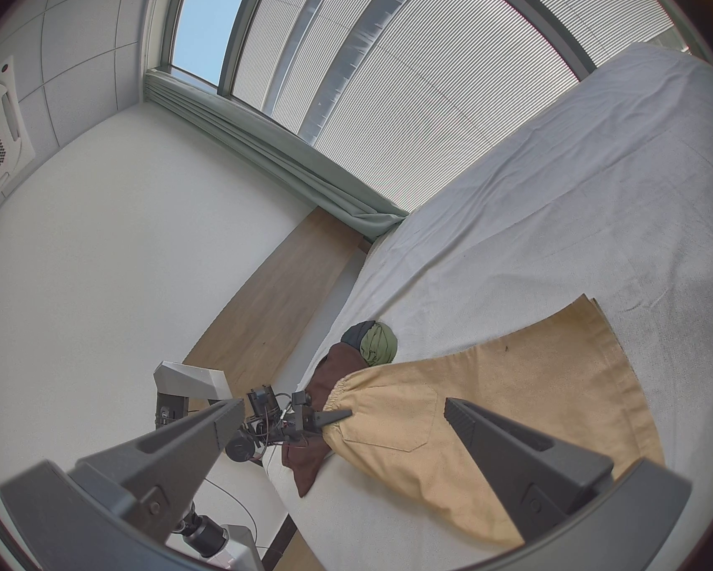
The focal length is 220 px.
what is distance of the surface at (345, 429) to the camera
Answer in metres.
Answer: 0.306m
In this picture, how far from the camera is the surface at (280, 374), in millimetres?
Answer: 935mm
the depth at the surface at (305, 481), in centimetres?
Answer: 40.3cm
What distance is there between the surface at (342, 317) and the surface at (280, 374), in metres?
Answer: 0.405m
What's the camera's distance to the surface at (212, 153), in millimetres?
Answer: 1208mm
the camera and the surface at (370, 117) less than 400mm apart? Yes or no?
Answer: No
